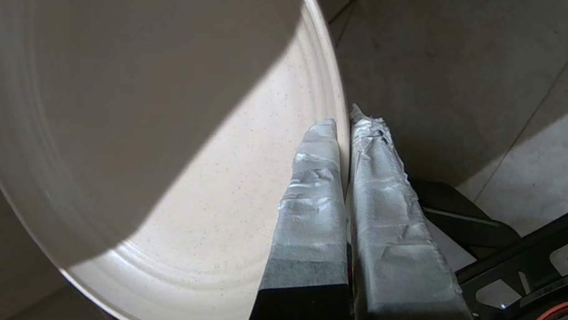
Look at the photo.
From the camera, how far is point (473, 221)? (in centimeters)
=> About 46.8 cm from the camera.
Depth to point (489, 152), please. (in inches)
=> Looks like 24.9 in.
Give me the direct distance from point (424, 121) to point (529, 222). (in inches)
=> Estimated: 9.3 in.
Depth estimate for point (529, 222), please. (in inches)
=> Approximately 25.0 in.
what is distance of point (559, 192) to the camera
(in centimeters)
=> Around 60.1 cm.
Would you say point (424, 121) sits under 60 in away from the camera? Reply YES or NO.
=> YES
